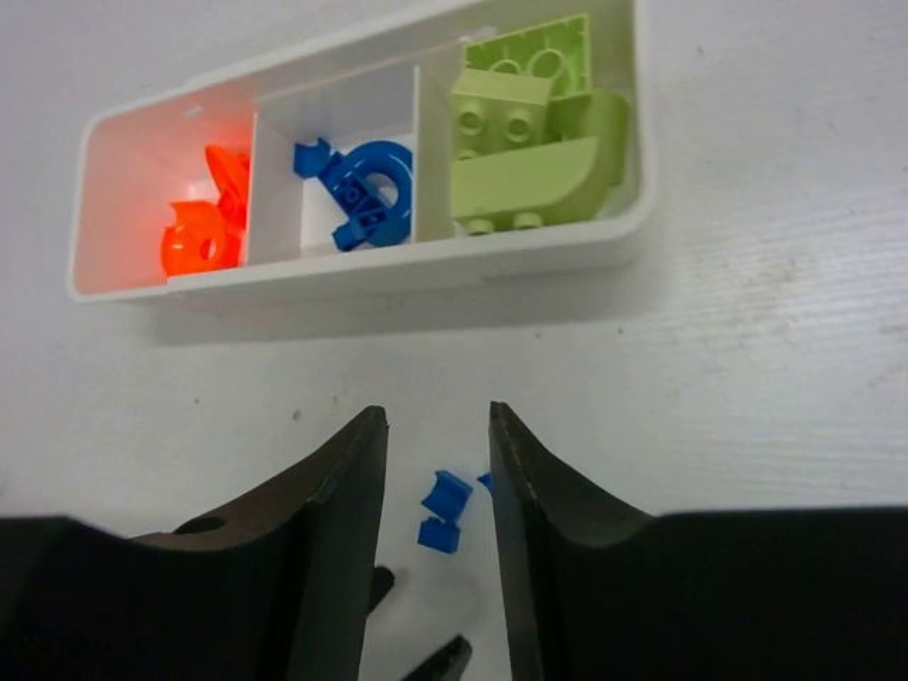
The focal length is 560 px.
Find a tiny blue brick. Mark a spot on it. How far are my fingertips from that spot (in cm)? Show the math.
Where the fingertips would meet: pixel (437, 417), depth ≈ 14.9 cm
Tiny blue brick: pixel (440, 535), depth ≈ 23.5 cm
Ahead = object depth - fingertip depth = 23.5 - 14.9 = 8.6 cm
Right of the fingertips ≈ -0.2 cm
Down from the fingertips ≈ 6.1 cm
Straight-line distance = √(ahead² + right² + down²) = √(8.6² + (-0.2)² + 6.1²) = 10.5 cm
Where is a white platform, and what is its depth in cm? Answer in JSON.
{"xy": [727, 372], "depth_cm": 20.4}
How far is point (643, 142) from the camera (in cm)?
16.3
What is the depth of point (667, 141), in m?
0.223
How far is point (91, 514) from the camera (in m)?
0.333
